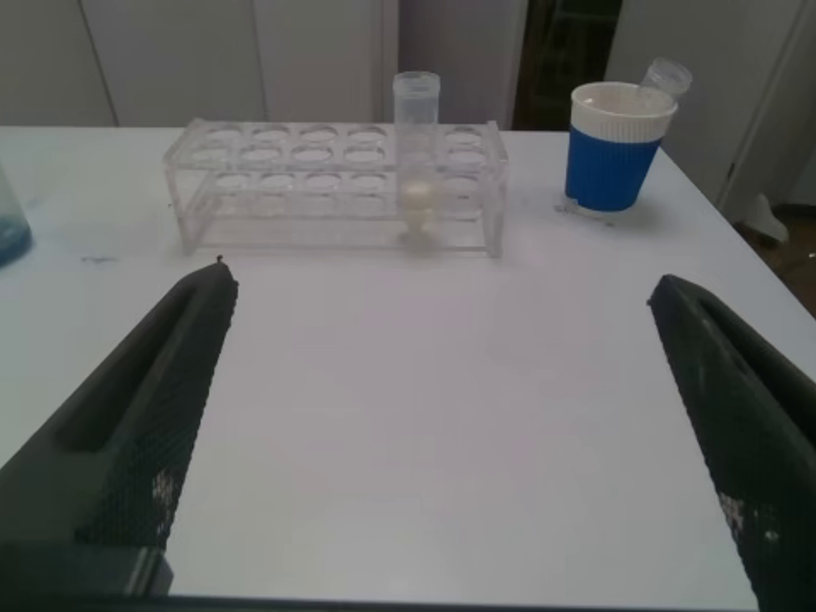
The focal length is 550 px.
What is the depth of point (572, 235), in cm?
43.8
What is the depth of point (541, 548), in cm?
24.2
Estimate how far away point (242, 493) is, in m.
0.262
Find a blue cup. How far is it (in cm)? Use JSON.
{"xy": [623, 111], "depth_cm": 43.7}
